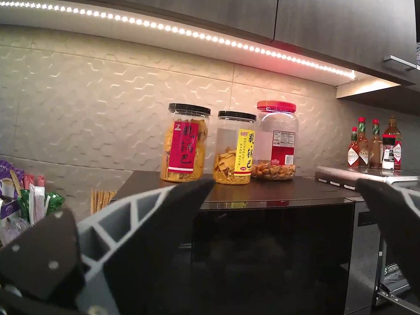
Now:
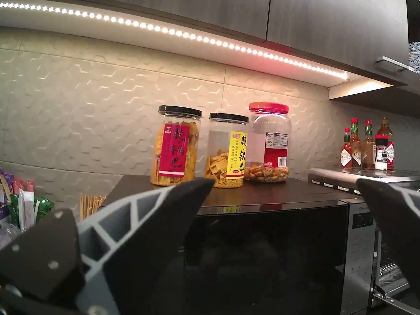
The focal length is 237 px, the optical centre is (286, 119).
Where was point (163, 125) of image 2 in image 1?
[173, 122]
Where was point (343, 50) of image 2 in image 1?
[350, 49]
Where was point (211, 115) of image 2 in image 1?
[220, 113]
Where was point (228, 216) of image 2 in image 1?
[236, 211]
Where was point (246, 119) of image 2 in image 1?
[254, 117]
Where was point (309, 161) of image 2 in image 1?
[316, 159]
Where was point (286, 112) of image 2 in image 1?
[293, 111]
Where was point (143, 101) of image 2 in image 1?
[154, 99]
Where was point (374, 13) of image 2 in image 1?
[381, 12]
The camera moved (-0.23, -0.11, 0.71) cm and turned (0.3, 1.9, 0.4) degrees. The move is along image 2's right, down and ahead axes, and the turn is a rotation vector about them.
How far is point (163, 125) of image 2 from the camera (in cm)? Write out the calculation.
Match in image 1: (173, 122)
Lens distortion: small
Without the rotation = (173, 122) rotated by (-0.3, -1.9, -0.4) degrees = (163, 124)
Parallax in y = 124 - 125 = -1 px, too small to triangulate
Estimated depth: about 49.4 cm
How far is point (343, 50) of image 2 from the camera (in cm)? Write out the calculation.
Match in image 1: (350, 49)
Lens distortion: small
Without the rotation = (350, 49) rotated by (-0.3, -1.9, -0.4) degrees = (341, 51)
Parallax in x = 341 - 343 = -2 px, too small to triangulate
Estimated depth: about 54.7 cm
